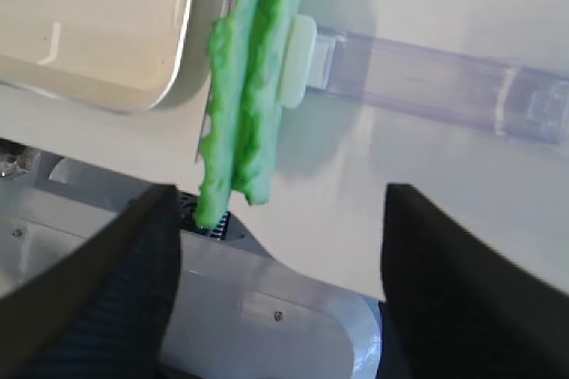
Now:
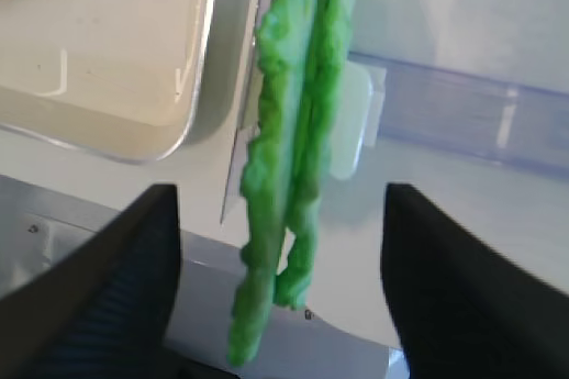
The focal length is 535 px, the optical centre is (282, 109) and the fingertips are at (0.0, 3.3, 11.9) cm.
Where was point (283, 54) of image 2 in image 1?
out of view
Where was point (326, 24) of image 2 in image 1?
out of view
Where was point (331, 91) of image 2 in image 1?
[278, 3]
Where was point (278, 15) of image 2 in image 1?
out of view
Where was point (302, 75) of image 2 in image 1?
out of view
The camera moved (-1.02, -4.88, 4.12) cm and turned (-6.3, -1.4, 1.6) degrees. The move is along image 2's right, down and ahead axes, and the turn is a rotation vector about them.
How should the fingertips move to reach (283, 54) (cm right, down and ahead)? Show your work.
Match in image 1: out of view, so can't triangulate
Estimated depth ~ 11.8 cm
Right of the camera = (x - centre x) * depth / focal length = (283 - 282) * 11.8 / 535 = 0.0 cm
Down from the camera = (y - centre y) * depth / focal length = (54 - 109) * 11.8 / 535 = -1.2 cm
From the fingertips = (right, down, depth) - fingertips = (0.0, -1.2, 11.8) - (0.0, 3.3, 11.9) = (0.0, -4.5, -0.1) cm
If I closed now, would that point be between the fingertips? no
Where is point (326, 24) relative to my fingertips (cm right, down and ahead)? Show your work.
Match in image 1: out of view, so can't triangulate
Estimated depth ~ 13.8 cm
Right of the camera = (x - centre x) * depth / focal length = (326 - 282) * 13.8 / 535 = 1.1 cm
Down from the camera = (y - centre y) * depth / focal length = (24 - 109) * 13.8 / 535 = -2.2 cm
From the fingertips = (right, down, depth) - fingertips = (1.1, -2.2, 13.8) - (0.0, 3.3, 11.9) = (1.1, -5.5, 1.9) cm
If I closed now, would that point be between the fingertips? no
